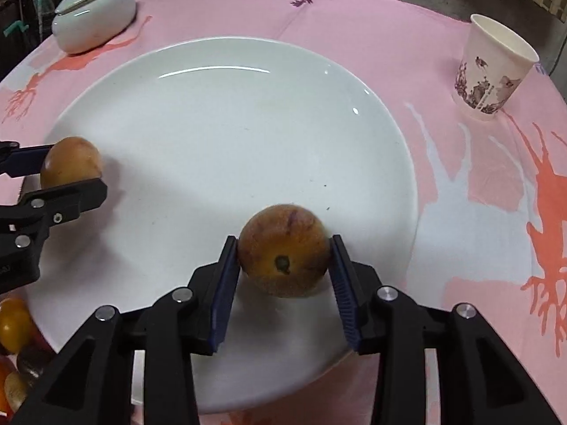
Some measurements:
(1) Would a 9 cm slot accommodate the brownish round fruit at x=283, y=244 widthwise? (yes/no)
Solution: Yes
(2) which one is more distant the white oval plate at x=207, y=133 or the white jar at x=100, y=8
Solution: The white jar
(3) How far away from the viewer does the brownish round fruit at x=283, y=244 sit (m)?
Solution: 0.103 m
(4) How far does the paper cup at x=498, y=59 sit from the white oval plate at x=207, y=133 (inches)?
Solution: 9.2 in
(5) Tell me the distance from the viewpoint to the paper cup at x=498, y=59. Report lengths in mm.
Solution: 150 mm
